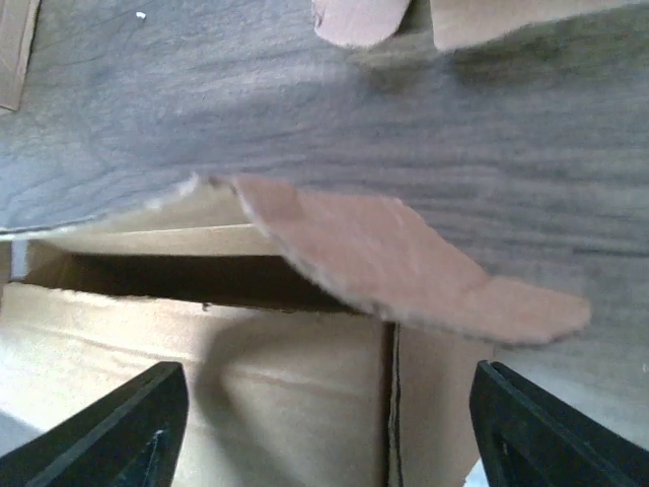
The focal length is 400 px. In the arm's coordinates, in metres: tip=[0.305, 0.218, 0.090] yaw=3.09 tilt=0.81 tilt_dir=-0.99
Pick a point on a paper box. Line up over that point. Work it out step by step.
Paper box: at (314, 391)
Spot straight below the gripper: (329, 386)
Error right in the picture ≈ 0.007 m (measured parallel to the ground, though from here the point appears left of the landing spot)
Error up in the picture ≈ 0.001 m
Picture right, in the arm's axes = (cos(yaw), sin(yaw)) = (cos(3.09), sin(3.09)) = (-0.999, 0.052)
Picture up, in the arm's axes = (-sin(yaw), cos(yaw)) = (-0.052, -0.999)
Move = error right × picture right + error up × picture up = 0.007 × (-0.999, 0.052) + 0.001 × (-0.052, -0.999) = (-0.007, -0.001) m
Goal = tip + move = (0.305, 0.218) + (-0.007, -0.001) = (0.298, 0.217) m
Length of the move = √((-0.007)² + (-0.001)²) = 0.007 m
Lined up before the move (within 0.02 m)? 0.007 < 0.02, so yes
